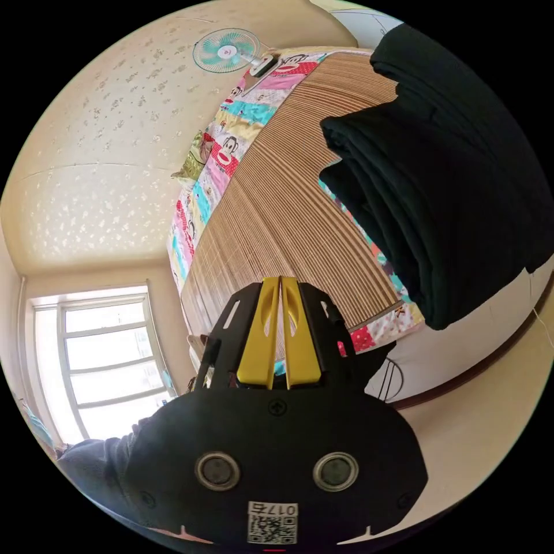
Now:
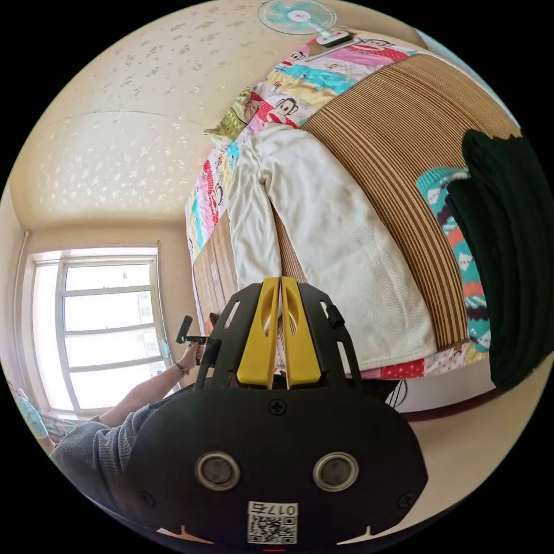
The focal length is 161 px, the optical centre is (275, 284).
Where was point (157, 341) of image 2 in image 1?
[158, 373]
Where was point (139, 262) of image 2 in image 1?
[132, 301]
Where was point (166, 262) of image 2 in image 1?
[156, 298]
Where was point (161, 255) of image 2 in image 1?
[151, 292]
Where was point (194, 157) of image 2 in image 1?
[167, 199]
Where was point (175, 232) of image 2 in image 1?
[161, 269]
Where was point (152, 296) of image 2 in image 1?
[148, 331]
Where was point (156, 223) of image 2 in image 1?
[143, 262]
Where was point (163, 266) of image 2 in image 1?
[154, 302]
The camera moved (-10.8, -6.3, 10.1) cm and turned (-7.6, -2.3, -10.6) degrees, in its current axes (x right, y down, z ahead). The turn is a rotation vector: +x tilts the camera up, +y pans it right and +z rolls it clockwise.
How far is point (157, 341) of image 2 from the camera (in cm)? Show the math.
Same point in image 1: (158, 373)
Lens distortion: too large to triangulate
Depth: about 145.2 cm
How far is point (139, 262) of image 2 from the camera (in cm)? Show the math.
Same point in image 1: (132, 301)
Lens distortion: too large to triangulate
Depth: about 152.9 cm
